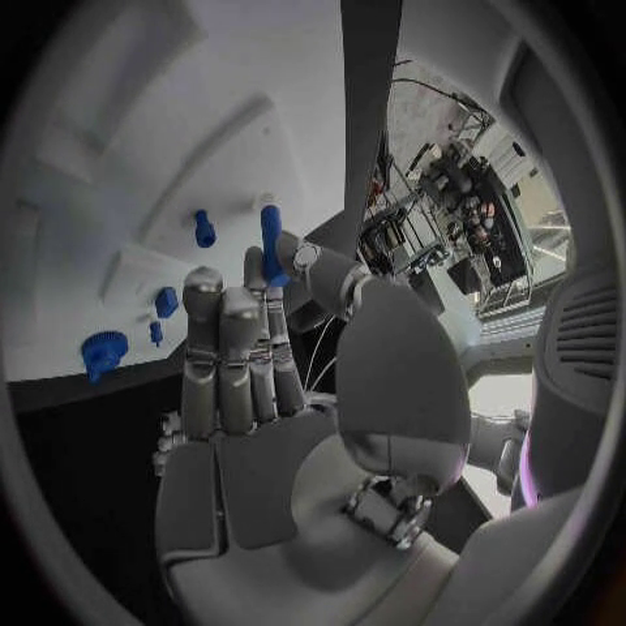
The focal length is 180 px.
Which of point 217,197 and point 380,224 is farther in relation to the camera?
point 380,224

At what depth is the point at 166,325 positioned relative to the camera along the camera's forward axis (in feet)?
0.663

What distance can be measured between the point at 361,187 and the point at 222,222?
0.567 feet

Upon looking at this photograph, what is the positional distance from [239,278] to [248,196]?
0.123m

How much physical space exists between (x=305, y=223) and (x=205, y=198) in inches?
5.12

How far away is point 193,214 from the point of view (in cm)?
10.1

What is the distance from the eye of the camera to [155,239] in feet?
0.311

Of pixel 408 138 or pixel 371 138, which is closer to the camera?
pixel 371 138

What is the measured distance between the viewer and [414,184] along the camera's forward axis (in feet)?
5.984

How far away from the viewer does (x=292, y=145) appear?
104 mm

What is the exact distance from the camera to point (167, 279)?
0.134m

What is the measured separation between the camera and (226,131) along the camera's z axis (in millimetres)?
71

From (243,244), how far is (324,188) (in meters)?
0.096

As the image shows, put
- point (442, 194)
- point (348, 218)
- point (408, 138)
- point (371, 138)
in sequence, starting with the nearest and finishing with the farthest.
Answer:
point (371, 138)
point (348, 218)
point (408, 138)
point (442, 194)

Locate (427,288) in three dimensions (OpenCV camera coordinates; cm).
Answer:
(90.8, -13.9, 114.3)

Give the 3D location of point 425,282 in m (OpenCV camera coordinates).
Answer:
(0.900, -0.179, 1.148)

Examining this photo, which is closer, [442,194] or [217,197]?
[217,197]

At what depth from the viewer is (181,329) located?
245 mm

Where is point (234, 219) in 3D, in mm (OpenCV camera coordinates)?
(-61, -61, 131)

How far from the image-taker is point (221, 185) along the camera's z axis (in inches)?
3.81

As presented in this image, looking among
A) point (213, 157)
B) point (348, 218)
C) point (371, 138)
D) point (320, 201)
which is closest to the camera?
point (213, 157)

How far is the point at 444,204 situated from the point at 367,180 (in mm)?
2247

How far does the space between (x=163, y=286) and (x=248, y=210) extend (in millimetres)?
103
